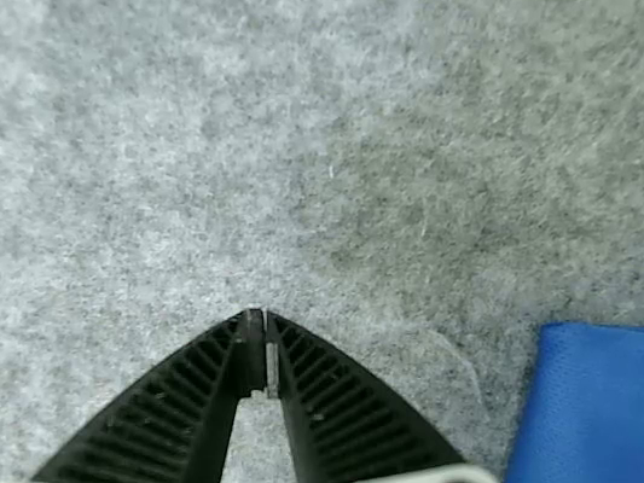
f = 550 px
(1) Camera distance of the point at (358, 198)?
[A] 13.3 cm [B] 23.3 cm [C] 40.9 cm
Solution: [A]
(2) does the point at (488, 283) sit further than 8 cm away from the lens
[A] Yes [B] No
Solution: [A]
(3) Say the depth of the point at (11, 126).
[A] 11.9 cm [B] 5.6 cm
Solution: [A]
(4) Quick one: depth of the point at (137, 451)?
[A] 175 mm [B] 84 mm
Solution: [B]
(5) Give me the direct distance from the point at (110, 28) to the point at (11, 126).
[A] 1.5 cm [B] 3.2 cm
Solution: [B]
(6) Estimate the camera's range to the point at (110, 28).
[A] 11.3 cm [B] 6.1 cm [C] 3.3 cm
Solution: [A]
